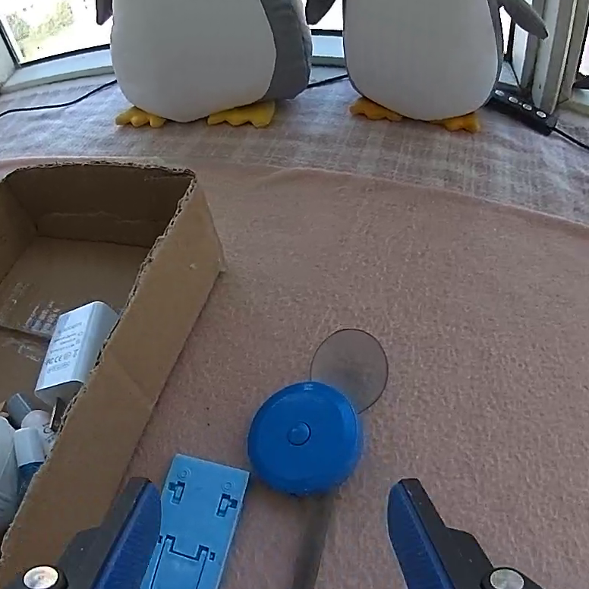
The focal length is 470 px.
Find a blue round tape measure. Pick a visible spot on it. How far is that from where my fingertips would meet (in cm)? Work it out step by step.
Where the fingertips would meet: at (275, 492), depth ≈ 12.9 cm
Blue round tape measure: at (306, 436), depth ≈ 19.1 cm
Forward = object depth - fingertip depth = 19.1 - 12.9 = 6.2 cm
Right of the fingertips ≈ 1.3 cm
Down from the fingertips ≈ -0.7 cm
Distance = √(forward² + right² + down²) = √(6.2² + 1.3² + (-0.7)²) = 6.4 cm
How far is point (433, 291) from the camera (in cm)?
24.0
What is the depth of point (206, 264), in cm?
23.9
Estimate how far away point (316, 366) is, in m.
0.22
